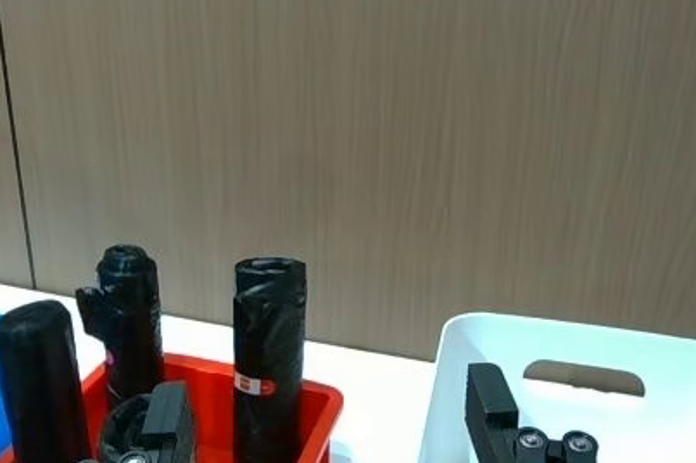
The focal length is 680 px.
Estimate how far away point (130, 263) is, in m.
0.443
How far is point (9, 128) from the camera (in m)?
0.687
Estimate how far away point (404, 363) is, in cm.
62.1
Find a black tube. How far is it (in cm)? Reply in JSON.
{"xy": [268, 304], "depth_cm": 41.1}
